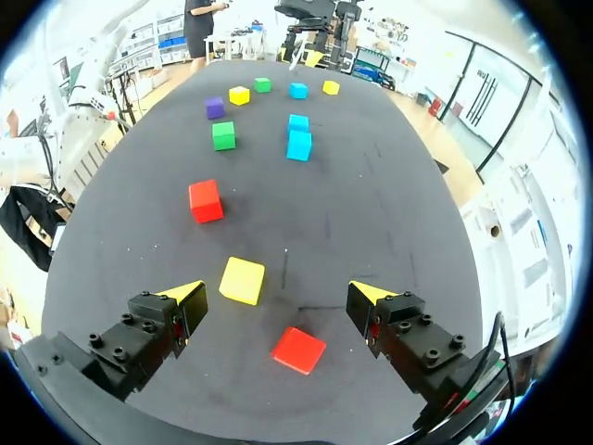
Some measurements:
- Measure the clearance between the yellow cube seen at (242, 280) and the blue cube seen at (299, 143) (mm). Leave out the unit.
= 163
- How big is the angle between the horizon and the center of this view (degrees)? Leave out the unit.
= 58
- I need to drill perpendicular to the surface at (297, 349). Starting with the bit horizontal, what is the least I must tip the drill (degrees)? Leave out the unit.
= 88
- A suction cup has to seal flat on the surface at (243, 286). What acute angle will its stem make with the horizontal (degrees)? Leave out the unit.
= 89
